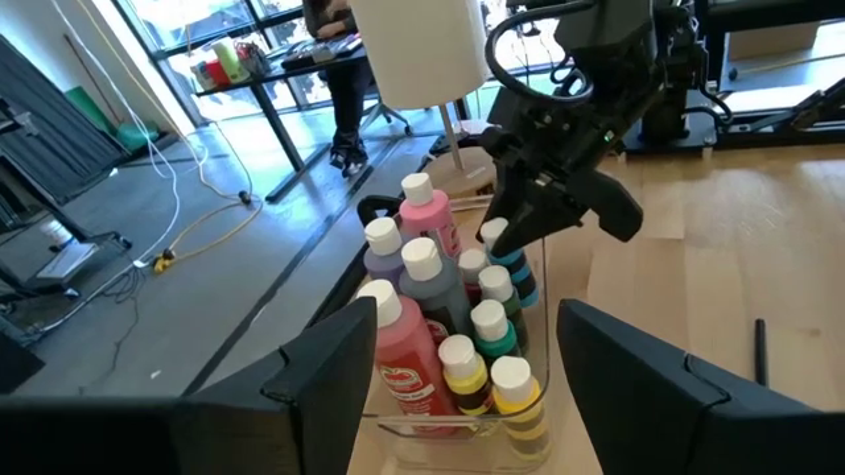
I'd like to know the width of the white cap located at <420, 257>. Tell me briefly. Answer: 1.0 inches wide.
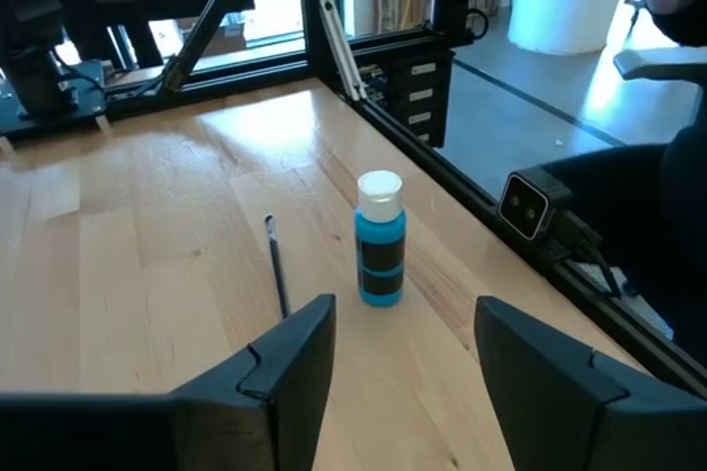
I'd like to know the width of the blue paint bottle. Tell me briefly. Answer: 1.2 inches wide.
